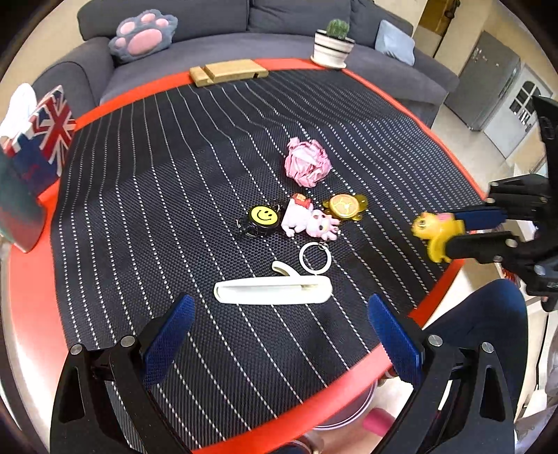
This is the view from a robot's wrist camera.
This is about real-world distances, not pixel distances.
Q1. The spot at pixel 388,218 to the spot at pixel 456,217, how far?
A1. 8 cm

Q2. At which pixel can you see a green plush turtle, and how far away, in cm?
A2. no green plush turtle in this image

Q3. Is there a smiley keychain in view? Answer yes or no.
A3. yes

